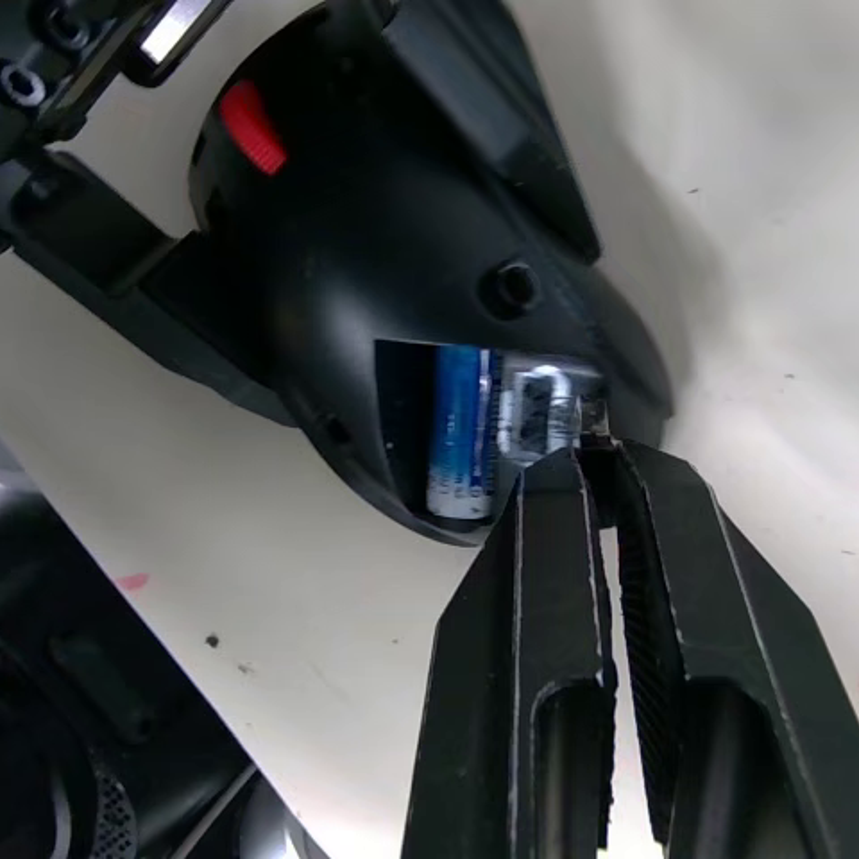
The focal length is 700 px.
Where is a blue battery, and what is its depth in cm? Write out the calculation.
Location: (460, 482)
Endpoints: (431, 430), (494, 435)
Size in pixels = sqrt((494 - 431)^2 + (435 - 430)^2) = 63 px
True size ≈ 1.2 cm
Distance = focal length * true size / size in pixels = 700 * 1.2 / 63 = 13.3 cm
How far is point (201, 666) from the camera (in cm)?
17.6
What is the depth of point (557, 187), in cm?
11.8
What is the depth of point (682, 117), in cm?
12.5
